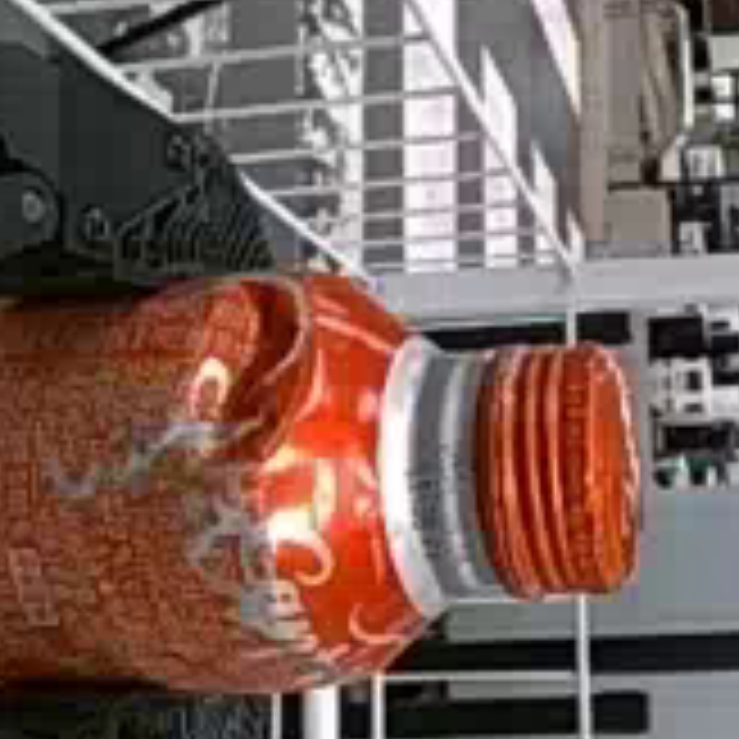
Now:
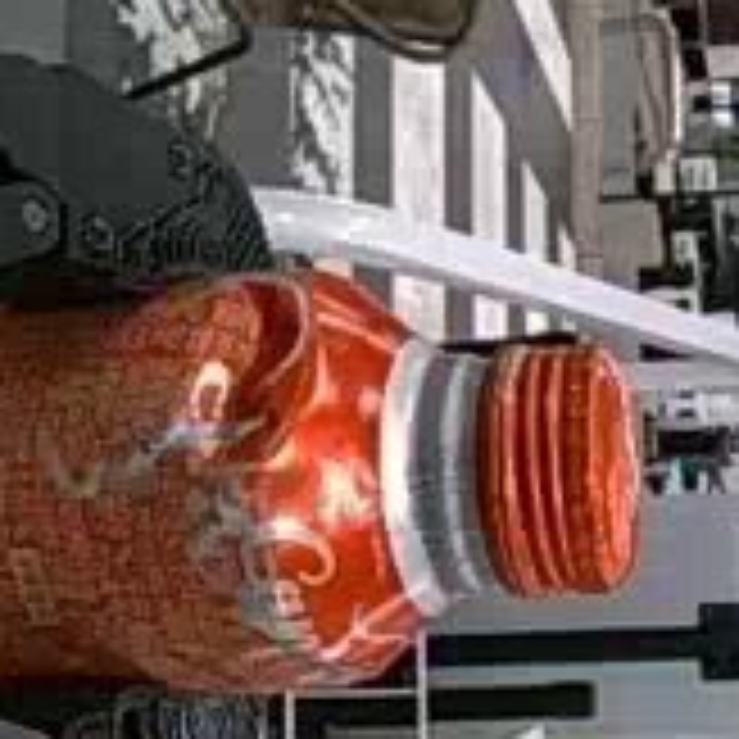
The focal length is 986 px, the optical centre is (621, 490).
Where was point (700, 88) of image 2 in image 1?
[703, 79]
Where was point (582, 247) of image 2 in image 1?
[590, 233]
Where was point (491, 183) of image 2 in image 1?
[502, 165]
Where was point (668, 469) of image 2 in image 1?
[676, 464]
